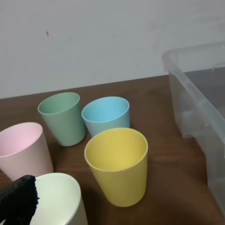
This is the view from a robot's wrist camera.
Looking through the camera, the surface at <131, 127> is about 410 mm away.
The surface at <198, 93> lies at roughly 219 mm from the camera.
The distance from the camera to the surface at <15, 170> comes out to 290 mm.
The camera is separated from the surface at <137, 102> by 489 mm.
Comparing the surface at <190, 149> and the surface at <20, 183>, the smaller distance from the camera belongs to the surface at <20, 183>.
